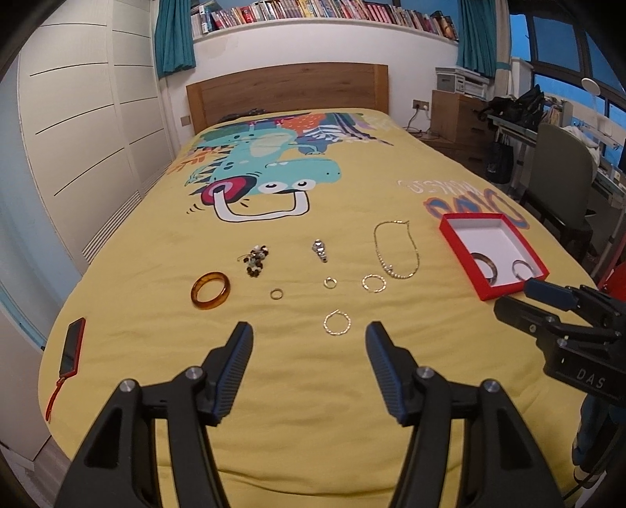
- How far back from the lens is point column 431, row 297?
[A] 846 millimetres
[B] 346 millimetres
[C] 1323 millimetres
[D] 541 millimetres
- B
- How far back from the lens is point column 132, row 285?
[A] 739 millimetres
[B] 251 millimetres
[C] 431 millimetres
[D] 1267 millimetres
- C
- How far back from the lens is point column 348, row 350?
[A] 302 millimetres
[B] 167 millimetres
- A
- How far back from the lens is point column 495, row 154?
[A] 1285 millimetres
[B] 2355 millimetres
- A
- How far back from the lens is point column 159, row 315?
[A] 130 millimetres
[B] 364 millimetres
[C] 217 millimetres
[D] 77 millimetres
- B
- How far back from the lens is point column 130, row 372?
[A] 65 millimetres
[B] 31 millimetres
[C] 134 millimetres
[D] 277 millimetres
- D
